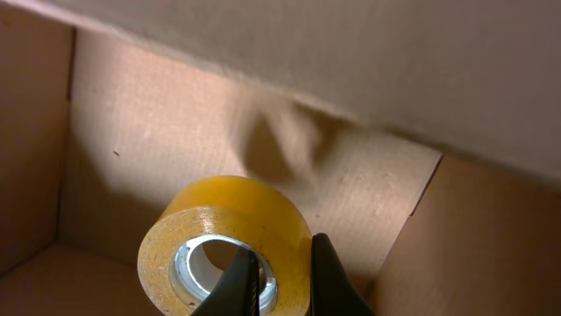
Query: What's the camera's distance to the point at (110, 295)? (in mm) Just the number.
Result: 153
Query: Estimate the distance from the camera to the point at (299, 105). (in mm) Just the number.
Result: 133
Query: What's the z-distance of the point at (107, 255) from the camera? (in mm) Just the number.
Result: 170
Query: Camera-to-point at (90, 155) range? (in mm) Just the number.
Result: 152
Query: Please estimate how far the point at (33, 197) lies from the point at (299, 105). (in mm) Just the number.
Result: 140
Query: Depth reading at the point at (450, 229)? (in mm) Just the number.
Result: 113
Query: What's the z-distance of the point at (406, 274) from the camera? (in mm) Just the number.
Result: 130
